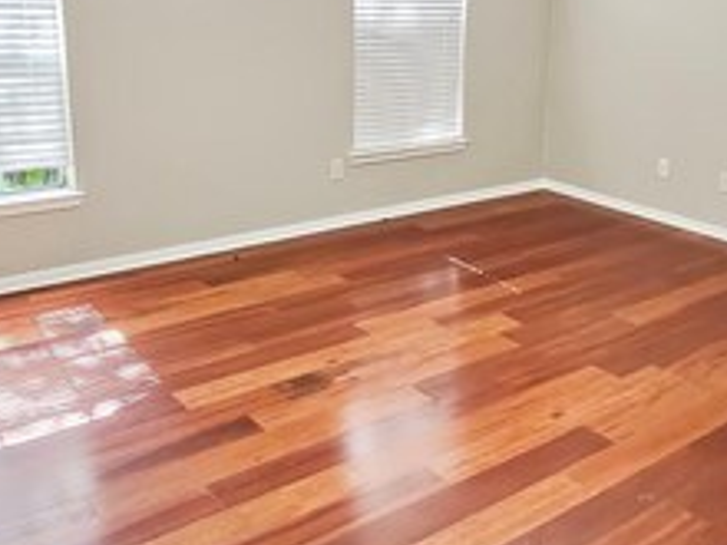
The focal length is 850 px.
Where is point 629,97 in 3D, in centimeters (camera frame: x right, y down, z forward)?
(176, -115, 529)

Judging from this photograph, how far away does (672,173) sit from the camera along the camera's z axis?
512cm

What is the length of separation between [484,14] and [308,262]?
212 cm

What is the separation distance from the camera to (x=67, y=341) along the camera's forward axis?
12.2 feet

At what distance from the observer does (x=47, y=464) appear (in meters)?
2.90

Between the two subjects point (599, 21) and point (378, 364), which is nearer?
point (378, 364)

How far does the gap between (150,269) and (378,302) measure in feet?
4.09

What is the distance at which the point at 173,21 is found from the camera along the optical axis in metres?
4.30

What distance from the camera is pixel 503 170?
5.90m

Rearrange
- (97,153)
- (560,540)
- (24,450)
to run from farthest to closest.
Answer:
(97,153) → (24,450) → (560,540)

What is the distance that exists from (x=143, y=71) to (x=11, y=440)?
6.57 feet

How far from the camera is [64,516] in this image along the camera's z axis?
2638 mm

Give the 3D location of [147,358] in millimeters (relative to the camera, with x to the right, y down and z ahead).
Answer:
(-822, 317, 3556)

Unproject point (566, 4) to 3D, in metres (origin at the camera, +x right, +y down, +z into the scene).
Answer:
(1.42, -1.86, 5.56)

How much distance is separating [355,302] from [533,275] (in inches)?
38.6

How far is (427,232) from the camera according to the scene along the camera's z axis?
16.7ft

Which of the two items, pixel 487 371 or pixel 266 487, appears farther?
pixel 487 371

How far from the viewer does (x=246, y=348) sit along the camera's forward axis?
3.62m

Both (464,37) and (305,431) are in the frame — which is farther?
(464,37)

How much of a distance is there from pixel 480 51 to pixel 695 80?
4.67ft

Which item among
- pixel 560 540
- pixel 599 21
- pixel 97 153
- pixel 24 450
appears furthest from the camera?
pixel 599 21

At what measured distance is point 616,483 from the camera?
8.75 feet

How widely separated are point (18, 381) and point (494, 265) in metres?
2.31
